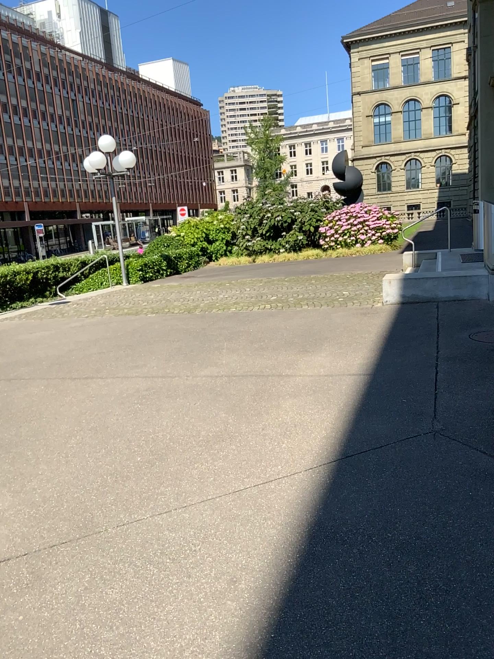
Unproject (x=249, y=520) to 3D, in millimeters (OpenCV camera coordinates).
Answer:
(19, 1021, 2836)

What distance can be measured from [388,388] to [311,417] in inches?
33.4

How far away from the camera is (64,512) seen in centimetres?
305

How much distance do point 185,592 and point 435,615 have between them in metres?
1.01

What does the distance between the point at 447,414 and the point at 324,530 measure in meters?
1.69

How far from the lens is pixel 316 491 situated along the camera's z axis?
3.06 metres

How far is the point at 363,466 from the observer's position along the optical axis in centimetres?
329

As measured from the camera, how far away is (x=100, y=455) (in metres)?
3.78

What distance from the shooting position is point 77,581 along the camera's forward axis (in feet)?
8.09

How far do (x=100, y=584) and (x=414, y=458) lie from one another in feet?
6.30

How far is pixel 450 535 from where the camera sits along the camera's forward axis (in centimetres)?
253

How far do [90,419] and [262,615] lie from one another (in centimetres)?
279

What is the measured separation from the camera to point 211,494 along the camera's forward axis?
3.13 metres

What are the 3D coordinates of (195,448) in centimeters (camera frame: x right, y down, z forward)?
(-35, 87, 380)

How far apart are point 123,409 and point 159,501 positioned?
1806mm

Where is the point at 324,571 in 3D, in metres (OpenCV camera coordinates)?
(0.34, 1.08, 2.38)

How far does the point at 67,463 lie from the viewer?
3707mm

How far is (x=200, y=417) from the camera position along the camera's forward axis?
4.41 m
